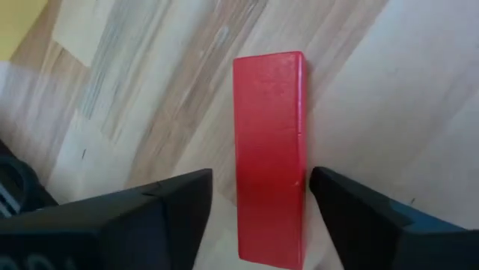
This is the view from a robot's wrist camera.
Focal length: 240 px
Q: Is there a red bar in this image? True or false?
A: true
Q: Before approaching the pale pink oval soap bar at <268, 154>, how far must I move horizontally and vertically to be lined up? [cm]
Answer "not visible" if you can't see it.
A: not visible
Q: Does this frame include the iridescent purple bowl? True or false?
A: false
